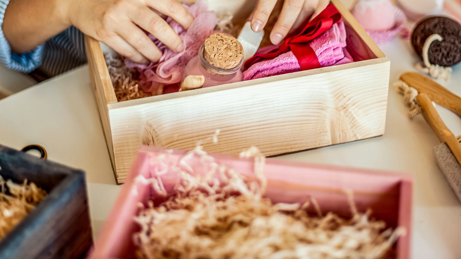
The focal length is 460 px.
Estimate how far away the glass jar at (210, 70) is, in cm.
62.2
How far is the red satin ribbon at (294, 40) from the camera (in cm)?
66.7
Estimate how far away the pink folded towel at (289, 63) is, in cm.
63.4
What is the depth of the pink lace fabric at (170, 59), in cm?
70.6
